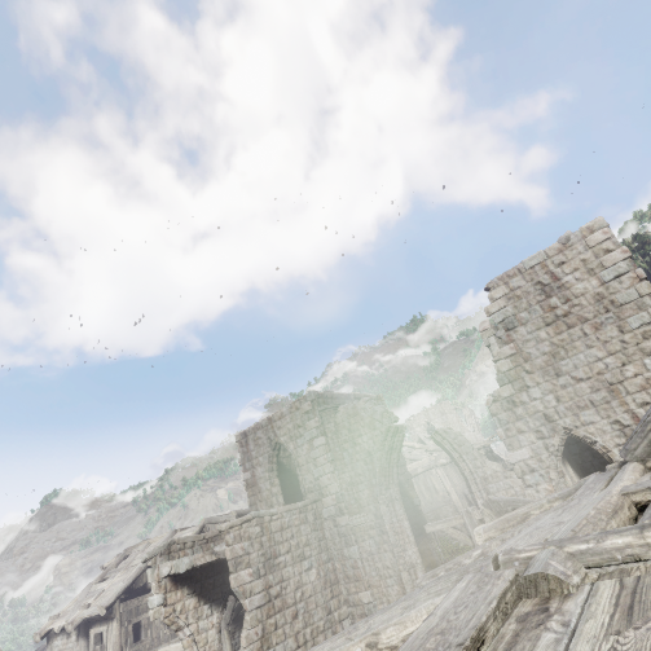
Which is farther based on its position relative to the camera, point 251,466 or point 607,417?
point 251,466

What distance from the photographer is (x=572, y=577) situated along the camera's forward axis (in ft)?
7.65

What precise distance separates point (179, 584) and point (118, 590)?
962 centimetres

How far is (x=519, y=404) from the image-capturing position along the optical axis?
13.8 metres

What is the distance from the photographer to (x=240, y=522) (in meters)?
14.8

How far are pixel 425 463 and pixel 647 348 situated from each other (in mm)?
18657

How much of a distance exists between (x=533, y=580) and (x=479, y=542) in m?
5.49

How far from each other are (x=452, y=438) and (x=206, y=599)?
442 inches

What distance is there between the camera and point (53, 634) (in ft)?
74.3

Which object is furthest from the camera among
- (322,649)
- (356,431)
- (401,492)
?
(401,492)

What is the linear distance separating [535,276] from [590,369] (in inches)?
142

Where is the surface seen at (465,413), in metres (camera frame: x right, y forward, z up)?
(19.62, 56.99, -12.48)

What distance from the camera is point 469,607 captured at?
2259 mm

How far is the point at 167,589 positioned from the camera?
15.0m

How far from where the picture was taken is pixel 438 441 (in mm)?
15394

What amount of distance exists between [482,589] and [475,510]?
8.18 metres

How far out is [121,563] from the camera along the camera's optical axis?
26424mm

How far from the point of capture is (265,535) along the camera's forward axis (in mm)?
15272

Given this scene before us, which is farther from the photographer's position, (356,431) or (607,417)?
(356,431)

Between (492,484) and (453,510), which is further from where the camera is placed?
(453,510)

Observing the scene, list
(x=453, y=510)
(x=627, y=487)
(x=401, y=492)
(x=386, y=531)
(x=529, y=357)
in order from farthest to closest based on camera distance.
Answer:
(x=453, y=510), (x=401, y=492), (x=386, y=531), (x=529, y=357), (x=627, y=487)

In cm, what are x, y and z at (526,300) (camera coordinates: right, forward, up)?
(702, 1425, 82)

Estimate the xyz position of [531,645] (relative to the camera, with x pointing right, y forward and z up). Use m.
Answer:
(0.96, 1.85, -1.49)
